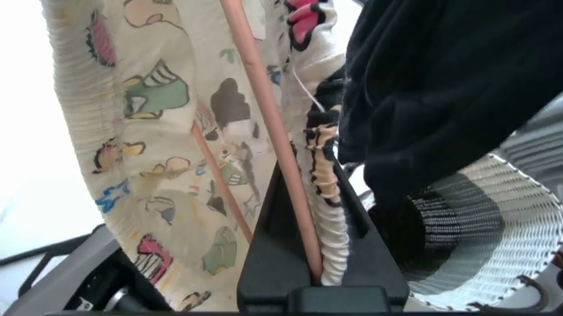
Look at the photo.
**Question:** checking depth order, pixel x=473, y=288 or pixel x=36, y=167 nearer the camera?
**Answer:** Pixel x=473, y=288.

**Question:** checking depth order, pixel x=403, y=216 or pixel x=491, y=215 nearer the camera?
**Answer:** Pixel x=491, y=215.

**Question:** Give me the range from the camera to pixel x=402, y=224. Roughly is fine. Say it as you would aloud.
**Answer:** Forty-two inches.

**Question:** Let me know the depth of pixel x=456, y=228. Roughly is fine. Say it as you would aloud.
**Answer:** Thirty-eight inches.

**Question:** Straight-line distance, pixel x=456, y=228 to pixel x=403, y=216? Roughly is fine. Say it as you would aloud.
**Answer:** Seven inches.

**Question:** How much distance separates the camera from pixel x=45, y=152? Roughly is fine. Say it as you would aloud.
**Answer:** Thirty-eight inches.

